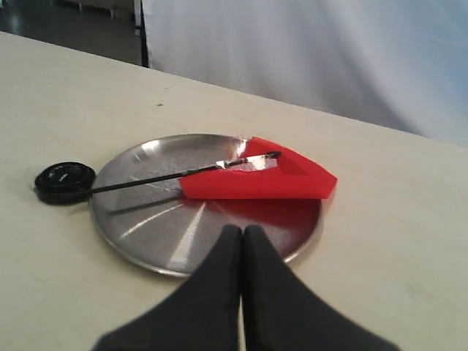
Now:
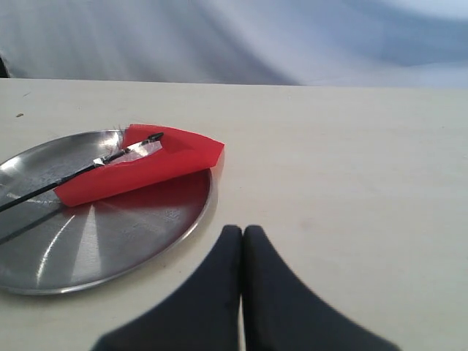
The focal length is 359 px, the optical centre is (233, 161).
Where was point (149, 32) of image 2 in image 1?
[281, 52]
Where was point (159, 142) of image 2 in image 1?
[275, 160]
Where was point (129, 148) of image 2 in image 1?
[247, 158]
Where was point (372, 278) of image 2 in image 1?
out of view
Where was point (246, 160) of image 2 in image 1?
[358, 202]
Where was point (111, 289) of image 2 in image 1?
hidden
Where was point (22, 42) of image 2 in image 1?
[169, 39]
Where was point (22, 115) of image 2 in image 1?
[161, 105]
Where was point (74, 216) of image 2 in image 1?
[188, 208]
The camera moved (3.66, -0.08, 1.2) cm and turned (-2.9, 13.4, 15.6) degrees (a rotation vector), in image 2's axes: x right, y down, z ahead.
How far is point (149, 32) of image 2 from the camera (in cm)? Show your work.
In image 1: (281, 52)
Lens distortion: small
Corrected for the turn = (281, 52) rotated by (2.9, -13.4, -15.6) degrees = (163, 34)
Parallax in x = 163 - 149 = 14 px
Pixels from centre = 163 - 233 = -70 px
Depth = (focal length · move right - pixels from centre · move ahead) / parallax = (359 · 3.66 - (-70) · 1.2) / 14 = (1313.94 - (-84)) / 14 = 1397.94 / 14 = 99.9 cm
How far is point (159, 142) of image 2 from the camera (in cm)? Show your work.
In image 1: (275, 160)
Lens distortion: small
Corrected for the turn = (275, 160) rotated by (2.9, -13.4, -15.6) degrees = (187, 142)
Parallax in x = 187 - 159 = 28 px
Pixels from centre = 187 - 233 = -46 px
Depth = (focal length · move right - pixels from centre · move ahead) / parallax = (359 · 3.66 - (-46) · 1.2) / 28 = (1313.94 - (-55.2)) / 28 = 1369.14 / 28 = 48.9 cm
